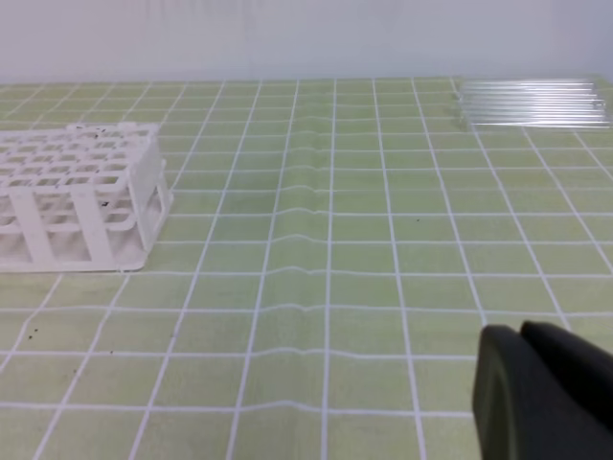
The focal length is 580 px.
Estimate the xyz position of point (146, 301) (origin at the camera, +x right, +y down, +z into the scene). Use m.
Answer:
(-0.098, 0.036, 0.381)

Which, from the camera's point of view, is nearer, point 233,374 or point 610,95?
point 233,374

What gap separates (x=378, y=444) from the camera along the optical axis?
28.2 centimetres

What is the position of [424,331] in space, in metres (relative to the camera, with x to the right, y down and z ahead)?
(0.076, 0.051, 0.347)

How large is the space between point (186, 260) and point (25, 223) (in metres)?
0.108

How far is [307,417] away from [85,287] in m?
0.187

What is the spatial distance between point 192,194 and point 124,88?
0.310 m

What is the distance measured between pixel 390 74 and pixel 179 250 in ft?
1.402

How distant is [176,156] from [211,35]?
23.8cm

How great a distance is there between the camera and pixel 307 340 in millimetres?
344

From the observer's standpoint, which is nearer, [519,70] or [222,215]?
[222,215]

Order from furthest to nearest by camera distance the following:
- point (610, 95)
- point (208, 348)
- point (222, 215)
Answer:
point (610, 95) → point (222, 215) → point (208, 348)

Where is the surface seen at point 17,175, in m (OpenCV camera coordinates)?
(-0.189, -0.047, 0.398)

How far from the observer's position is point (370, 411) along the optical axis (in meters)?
0.299

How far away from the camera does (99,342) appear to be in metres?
0.351

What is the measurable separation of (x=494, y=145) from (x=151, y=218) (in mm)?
329

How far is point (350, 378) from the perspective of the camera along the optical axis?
31.8 cm

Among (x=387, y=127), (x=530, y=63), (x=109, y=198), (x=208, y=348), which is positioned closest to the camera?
(x=208, y=348)

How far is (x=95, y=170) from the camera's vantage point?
398 millimetres

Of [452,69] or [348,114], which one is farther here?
[452,69]

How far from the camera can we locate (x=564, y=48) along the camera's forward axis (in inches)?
27.70

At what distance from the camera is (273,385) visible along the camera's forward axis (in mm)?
316

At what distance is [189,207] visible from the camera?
482mm
